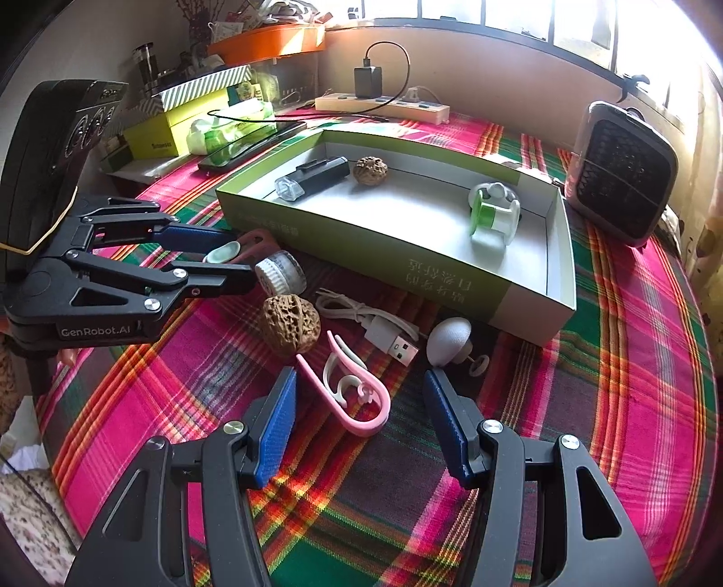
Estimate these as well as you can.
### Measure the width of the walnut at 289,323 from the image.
1.1 in

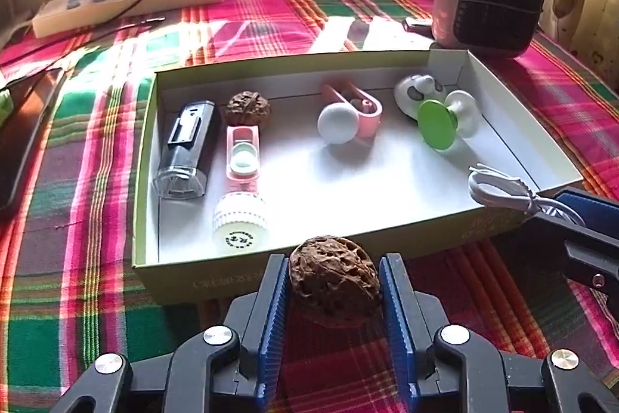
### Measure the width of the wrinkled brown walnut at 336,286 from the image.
1.0 in

